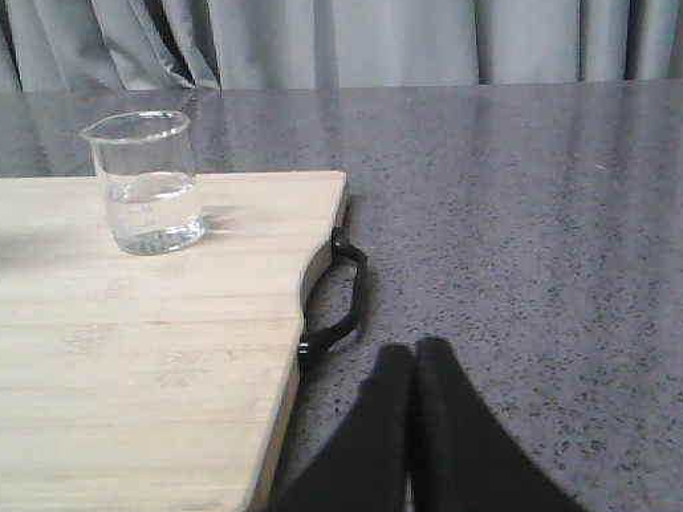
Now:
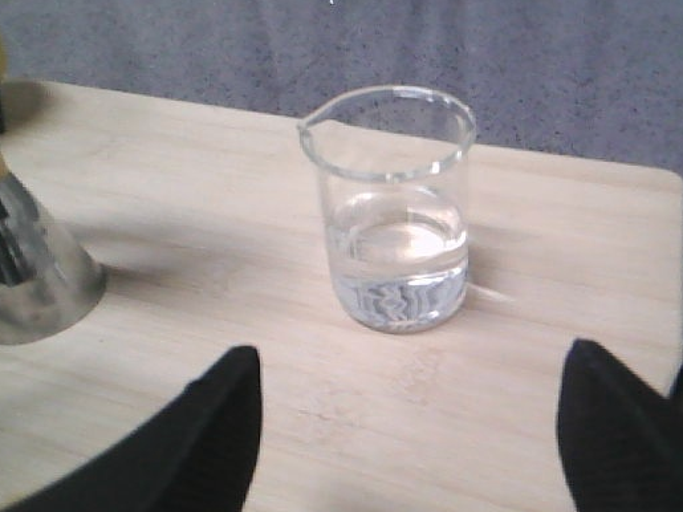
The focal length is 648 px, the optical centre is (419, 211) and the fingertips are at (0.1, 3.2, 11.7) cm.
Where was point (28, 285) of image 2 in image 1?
out of view
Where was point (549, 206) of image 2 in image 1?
[263, 193]
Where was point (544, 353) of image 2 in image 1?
[249, 247]
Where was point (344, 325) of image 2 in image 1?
[122, 257]
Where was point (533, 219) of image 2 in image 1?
[252, 199]
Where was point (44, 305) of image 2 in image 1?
out of view
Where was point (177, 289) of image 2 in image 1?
[2, 260]
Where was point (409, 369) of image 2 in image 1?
[164, 265]
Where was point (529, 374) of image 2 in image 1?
[238, 255]
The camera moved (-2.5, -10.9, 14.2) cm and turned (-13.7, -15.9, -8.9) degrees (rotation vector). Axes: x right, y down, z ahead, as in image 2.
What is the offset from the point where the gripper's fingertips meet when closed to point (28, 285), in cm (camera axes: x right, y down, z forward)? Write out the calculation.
In image 1: out of view, so can't triangulate
Estimated depth ~ 19.7 cm
Right of the camera = (x - centre x) * depth / focal length = (28 - 419) * 19.7 / 648 = -11.9 cm
Down from the camera = (y - centre y) * depth / focal length = (285 - 211) * 19.7 / 648 = 2.2 cm
From the fingertips = (right, down, depth) - fingertips = (-11.9, 2.2, 19.7) - (0.1, 3.2, 11.7) = (-12.0, -1.0, 8.0) cm
Would closing now pinch that exact spot? no
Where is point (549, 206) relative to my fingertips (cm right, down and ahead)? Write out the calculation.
In image 1: (263, 193)
Lens distortion: small
With the camera's turn undone = (263, 193) rotated by (13.7, 15.9, 8.9) degrees = (460, 26)
Shift in y = 26 - 206 = -180 px
Pixels from centre = 26 - 211 = -185 px
Depth = (focal length * move down - pixels from centre * move ahead) / shift = (648 * (-10.9) - (-185) * 14.2) / (-180) = (-7063.2 - (-2627)) / (-180) = -4436.2 / (-180) = 24.6 cm
Right of the camera = (x - centre x) * depth / focal length = (549 - 419) * 24.6 / 648 = 4.9 cm
Down from the camera = (y - centre y) * depth / focal length = (206 - 211) * 24.6 / 648 = -0.2 cm
From the fingertips = (right, down, depth) - fingertips = (4.9, -0.2, 24.6) - (0.1, 3.2, 11.7) = (4.8, -3.4, 12.9) cm
Would closing now pinch that exact spot? no
